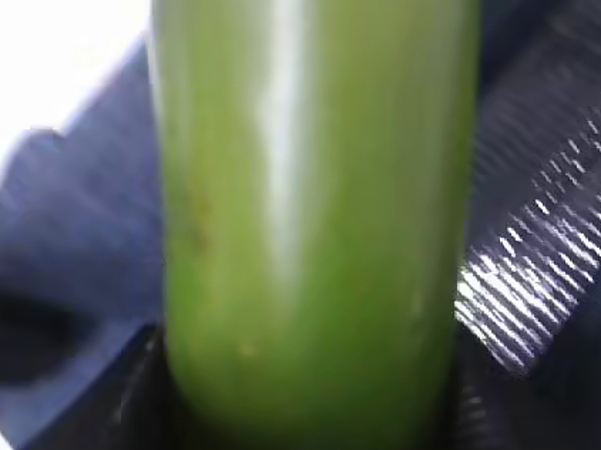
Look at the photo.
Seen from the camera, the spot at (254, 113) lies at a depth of 7.5 cm.
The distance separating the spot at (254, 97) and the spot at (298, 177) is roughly 1.0 cm.
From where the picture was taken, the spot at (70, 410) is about 8.8 cm away.
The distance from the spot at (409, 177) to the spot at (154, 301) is 8.7 cm.
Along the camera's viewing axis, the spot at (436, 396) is 9.3 cm out.
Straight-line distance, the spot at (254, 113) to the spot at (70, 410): 4.4 cm.
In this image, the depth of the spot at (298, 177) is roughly 7.6 cm.
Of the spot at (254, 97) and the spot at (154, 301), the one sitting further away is the spot at (154, 301).
